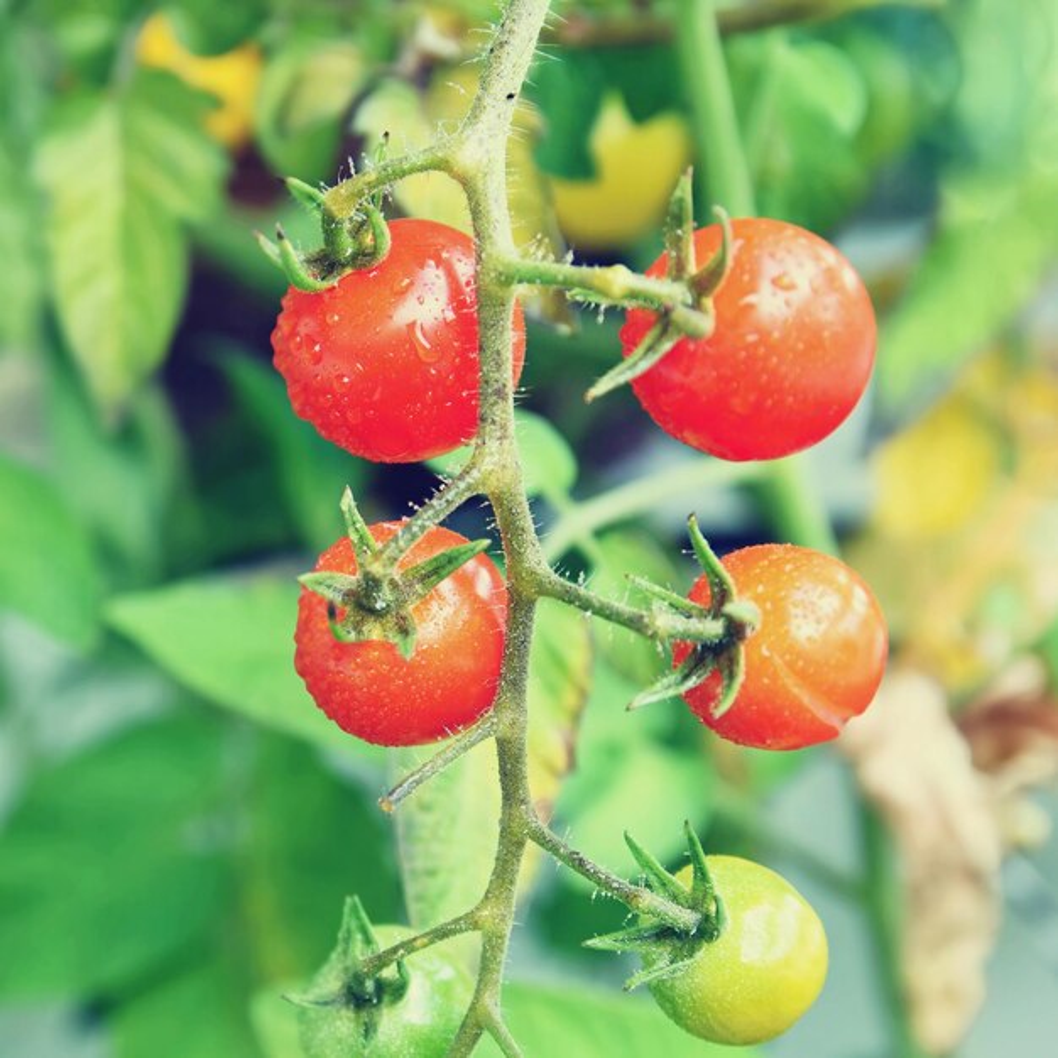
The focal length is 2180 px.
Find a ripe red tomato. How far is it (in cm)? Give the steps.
Position in the image: (391, 349)
Endpoints: (337, 443), (458, 234)
Span in pixels = sqrt((458 - 337)^2 + (443 - 234)^2) = 241 px
Actual span: about 2.4 cm
Distance from the camera = focal length * actual span / span in pixels = 2180 * 2.4 / 241 = 21.7 cm
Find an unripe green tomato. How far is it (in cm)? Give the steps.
Position in the image: (749, 959)
Endpoints: (717, 1041), (779, 876)
Span in pixels = sqrt((779 - 717)^2 + (1041 - 876)^2) = 176 px
Actual span: about 1.8 cm
Distance from the camera = focal length * actual span / span in pixels = 2180 * 1.8 / 176 = 22.3 cm
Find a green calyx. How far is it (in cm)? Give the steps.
Position in the image: (685, 276)
Endpoints: (595, 399), (715, 207)
Span in pixels = sqrt((715 - 595)^2 + (399 - 207)^2) = 226 px
Actual span: about 2.1 cm
Distance from the camera = focal length * actual span / span in pixels = 2180 * 2.1 / 226 = 20.3 cm
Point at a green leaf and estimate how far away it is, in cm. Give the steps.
Position in the image: (125, 223)
Endpoints: (105, 409), (142, 71)
Span in pixels = sqrt((142 - 105)^2 + (409 - 71)^2) = 340 px
Actual span: about 5.3 cm
Distance from the camera = focal length * actual span / span in pixels = 2180 * 5.3 / 340 = 34.0 cm
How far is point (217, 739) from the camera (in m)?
0.403
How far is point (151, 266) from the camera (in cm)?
34.3
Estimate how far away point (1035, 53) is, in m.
0.378
